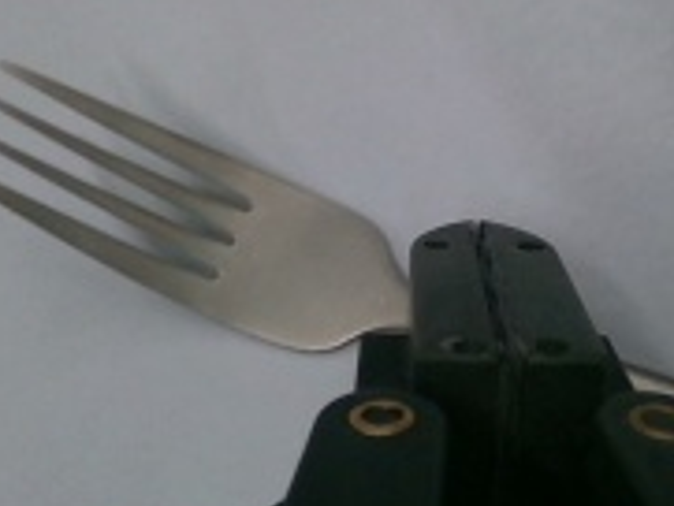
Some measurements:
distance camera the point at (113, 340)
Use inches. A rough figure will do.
5 inches

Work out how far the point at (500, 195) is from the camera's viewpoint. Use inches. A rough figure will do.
5 inches

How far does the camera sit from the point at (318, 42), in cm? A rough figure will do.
13 centimetres

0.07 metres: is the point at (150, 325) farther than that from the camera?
yes

